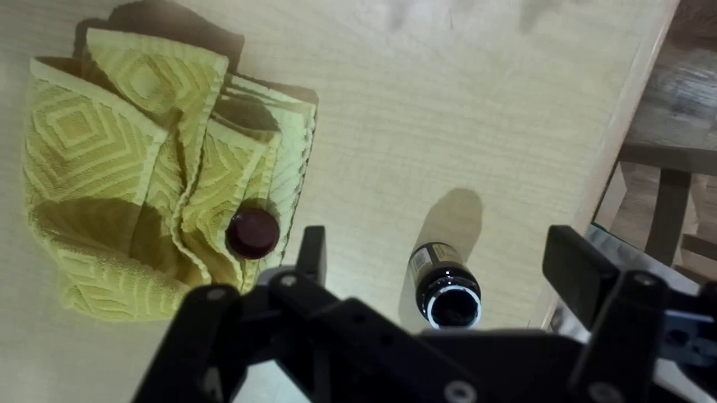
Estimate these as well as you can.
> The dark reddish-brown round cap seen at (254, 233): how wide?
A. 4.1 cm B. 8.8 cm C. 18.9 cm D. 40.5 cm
A. 4.1 cm
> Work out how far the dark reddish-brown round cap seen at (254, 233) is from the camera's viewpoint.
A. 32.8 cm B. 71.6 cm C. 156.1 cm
A. 32.8 cm
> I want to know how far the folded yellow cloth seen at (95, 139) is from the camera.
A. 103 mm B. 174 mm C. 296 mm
C. 296 mm
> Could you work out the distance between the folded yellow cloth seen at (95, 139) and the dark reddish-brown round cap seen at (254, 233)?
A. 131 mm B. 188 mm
A. 131 mm
